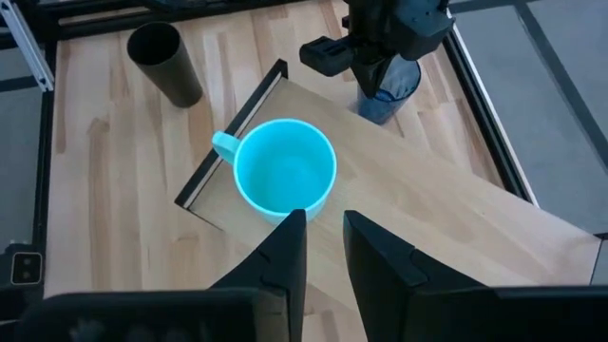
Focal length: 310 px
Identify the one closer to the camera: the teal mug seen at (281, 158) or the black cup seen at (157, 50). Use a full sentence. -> Depth-wise, of the teal mug seen at (281, 158) and the black cup seen at (157, 50), the nearer is the teal mug.
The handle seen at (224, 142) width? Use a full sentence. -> The width of the handle seen at (224, 142) is 2.4 centimeters.
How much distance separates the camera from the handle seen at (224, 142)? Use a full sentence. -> Measured from the camera, the handle seen at (224, 142) is 28.0 centimeters away.
